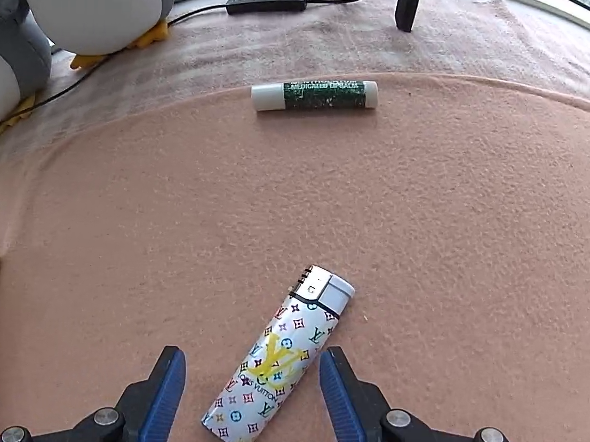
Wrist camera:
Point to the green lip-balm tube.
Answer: (313,95)
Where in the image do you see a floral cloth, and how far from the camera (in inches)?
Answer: This image doesn't seem to have a floral cloth in it.
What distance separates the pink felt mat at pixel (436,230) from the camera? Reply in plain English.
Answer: The pink felt mat at pixel (436,230) lies at roughly 5.4 inches from the camera.
